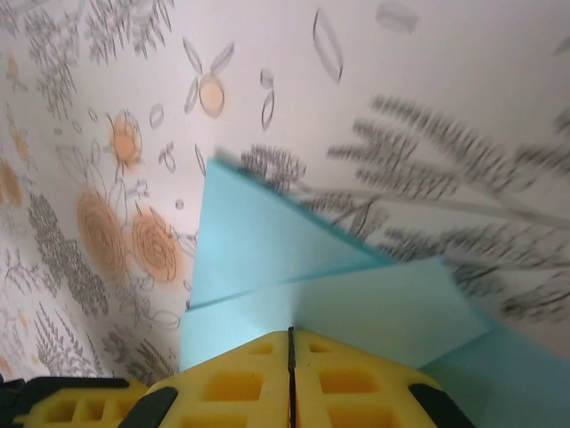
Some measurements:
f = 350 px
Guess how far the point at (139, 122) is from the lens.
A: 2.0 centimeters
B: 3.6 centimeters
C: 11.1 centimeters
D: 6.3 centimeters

C

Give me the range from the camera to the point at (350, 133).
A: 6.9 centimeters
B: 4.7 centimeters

A

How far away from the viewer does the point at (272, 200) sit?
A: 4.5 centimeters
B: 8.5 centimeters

B

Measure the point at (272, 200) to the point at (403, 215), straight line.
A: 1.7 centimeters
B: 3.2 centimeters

B

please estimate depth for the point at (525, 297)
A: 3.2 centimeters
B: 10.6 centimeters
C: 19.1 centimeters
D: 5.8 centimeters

D

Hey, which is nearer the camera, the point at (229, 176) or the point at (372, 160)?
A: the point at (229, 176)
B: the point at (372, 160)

B

